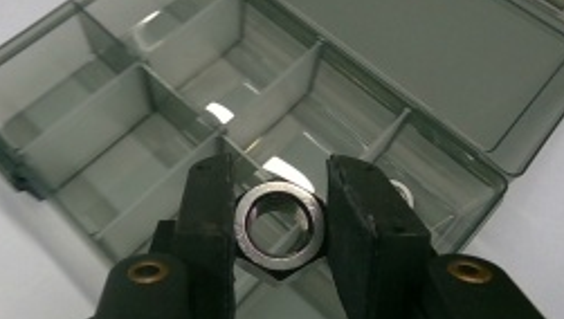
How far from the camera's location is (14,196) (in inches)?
8.51

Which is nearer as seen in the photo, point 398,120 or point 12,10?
point 398,120

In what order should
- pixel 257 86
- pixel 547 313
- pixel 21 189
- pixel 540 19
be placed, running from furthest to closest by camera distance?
pixel 540 19
pixel 257 86
pixel 547 313
pixel 21 189

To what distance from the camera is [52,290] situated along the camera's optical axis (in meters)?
0.201

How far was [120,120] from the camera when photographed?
22.1 cm

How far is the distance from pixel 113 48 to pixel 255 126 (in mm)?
73

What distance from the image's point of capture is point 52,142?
0.192 meters

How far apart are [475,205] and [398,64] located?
0.083 m

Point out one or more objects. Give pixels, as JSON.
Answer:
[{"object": "nut", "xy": [279, 225]}]

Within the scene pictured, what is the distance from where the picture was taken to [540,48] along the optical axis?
27.2 centimetres

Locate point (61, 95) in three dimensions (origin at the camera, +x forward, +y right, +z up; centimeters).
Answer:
(23.9, -11.2, 3.3)

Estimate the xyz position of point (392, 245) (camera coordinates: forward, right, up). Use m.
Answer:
(0.071, 0.015, -0.012)

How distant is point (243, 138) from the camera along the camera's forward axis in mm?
222

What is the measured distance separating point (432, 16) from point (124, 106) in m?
0.173

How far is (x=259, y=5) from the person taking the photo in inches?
9.31

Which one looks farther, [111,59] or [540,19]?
[540,19]

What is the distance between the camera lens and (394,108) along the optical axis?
0.712ft
